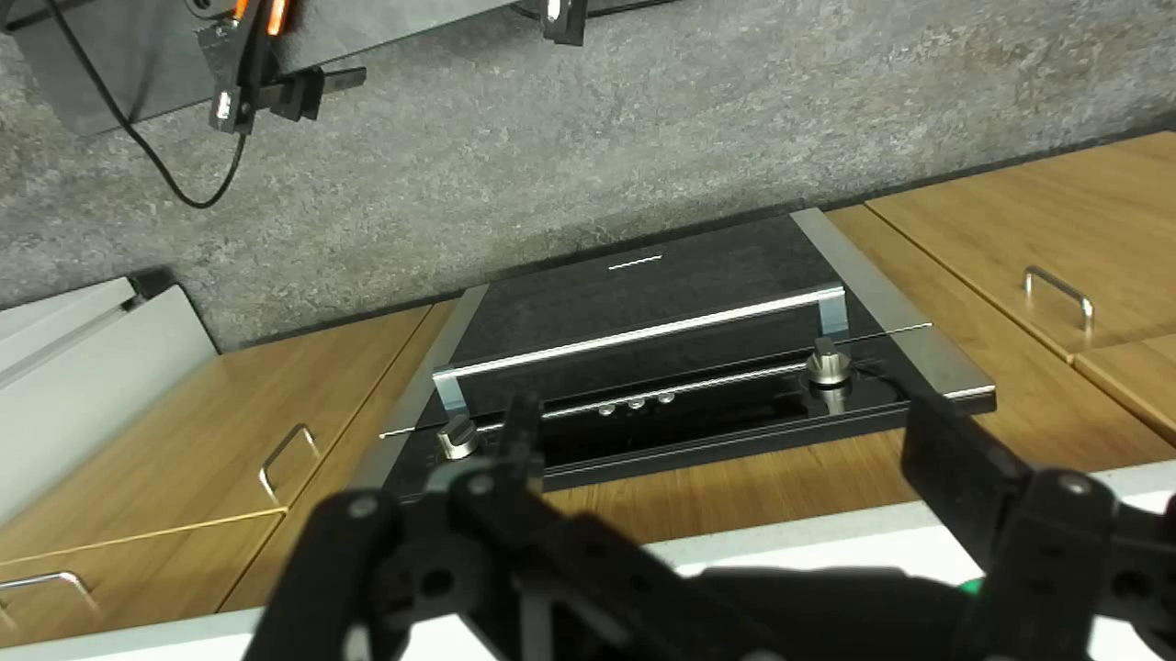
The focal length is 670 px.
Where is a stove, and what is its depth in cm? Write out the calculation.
Pixel: (720, 345)
Opposite edges: (398, 403), (914, 307)
Size in pixels = sqrt((914 - 398)^2 + (403 - 307)^2) = 525 px
True size: about 58.9 cm
Depth = focal length * true size / size in pixels = 670 * 58.9 / 525 = 75.2 cm
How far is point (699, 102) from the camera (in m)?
1.153
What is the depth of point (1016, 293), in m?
0.702
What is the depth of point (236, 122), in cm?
48.6
